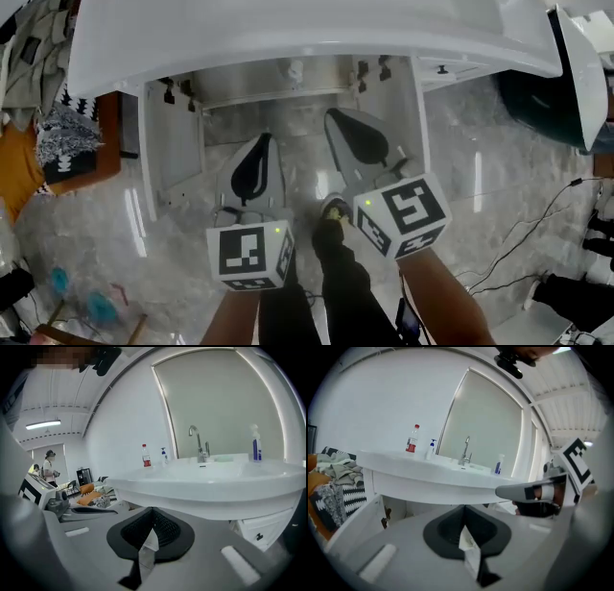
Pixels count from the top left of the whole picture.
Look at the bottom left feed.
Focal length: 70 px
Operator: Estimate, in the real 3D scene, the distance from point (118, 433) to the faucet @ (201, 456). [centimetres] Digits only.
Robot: 117.4
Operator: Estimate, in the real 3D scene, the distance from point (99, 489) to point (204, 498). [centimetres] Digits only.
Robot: 124.7
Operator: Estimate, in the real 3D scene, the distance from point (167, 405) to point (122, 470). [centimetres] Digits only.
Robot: 112.6
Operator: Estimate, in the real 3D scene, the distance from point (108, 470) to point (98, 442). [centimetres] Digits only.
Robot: 84.3
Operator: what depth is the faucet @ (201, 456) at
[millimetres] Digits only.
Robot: 453
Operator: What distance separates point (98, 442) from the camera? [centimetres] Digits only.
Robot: 151.4
